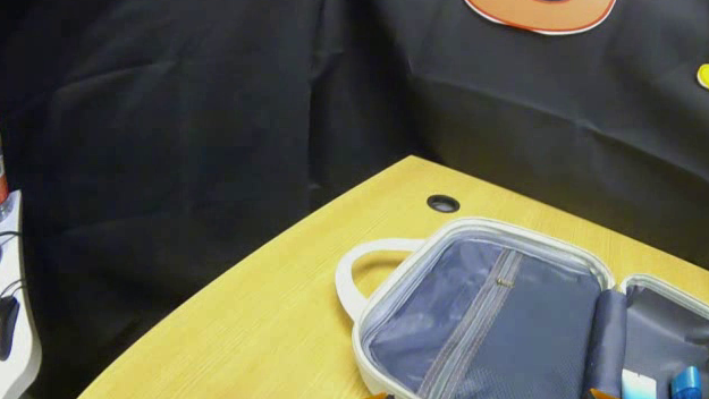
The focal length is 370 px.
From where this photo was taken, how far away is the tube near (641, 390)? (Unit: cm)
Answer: I'd estimate 20.9 cm.
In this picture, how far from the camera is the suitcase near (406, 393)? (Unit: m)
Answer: It's roughly 0.198 m from the lens.
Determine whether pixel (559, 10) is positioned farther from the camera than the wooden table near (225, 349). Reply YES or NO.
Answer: YES
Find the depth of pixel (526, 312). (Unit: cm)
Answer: Approximately 27.6 cm.
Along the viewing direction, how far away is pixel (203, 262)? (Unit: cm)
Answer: Approximately 72.1 cm.
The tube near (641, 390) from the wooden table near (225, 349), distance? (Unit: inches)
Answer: Straight line: 15.4 in.
